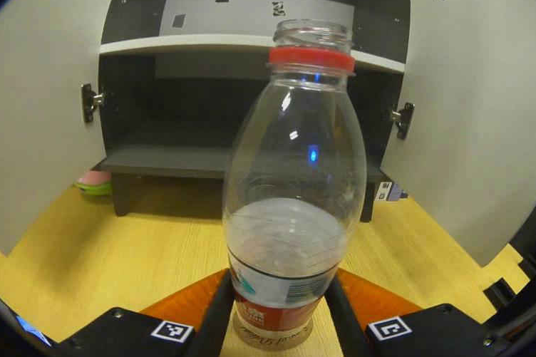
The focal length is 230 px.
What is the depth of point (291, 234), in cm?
7.9
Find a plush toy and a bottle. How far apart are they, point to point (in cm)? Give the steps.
Plush toy: pixel (93, 183), depth ≈ 33.3 cm
Bottle: pixel (295, 179), depth ≈ 7.5 cm
Difference across the image ≈ 36.3 cm
Depth difference = 33.3 - 7.5 = 25.8 cm
Distance = √(difference across the image² + depth difference²) = √(36.3² + 25.8²) = 44.5 cm
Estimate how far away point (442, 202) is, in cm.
21.0
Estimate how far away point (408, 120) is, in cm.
27.9
